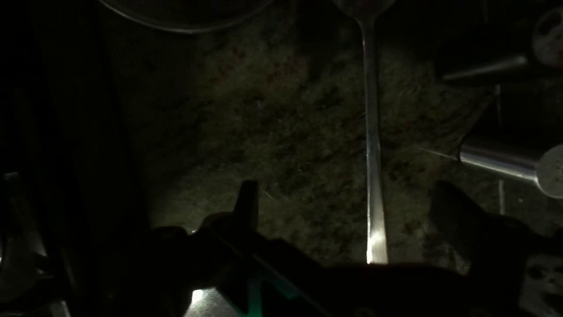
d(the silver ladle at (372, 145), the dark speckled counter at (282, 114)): 7.5 cm
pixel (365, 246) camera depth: 27.1 cm
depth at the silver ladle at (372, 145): 25.4 cm
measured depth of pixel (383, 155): 25.6 cm
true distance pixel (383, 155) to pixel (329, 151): 4.3 cm
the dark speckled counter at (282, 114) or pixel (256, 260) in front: Pixel (256, 260)
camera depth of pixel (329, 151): 25.6 cm
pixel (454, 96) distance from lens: 24.7 cm
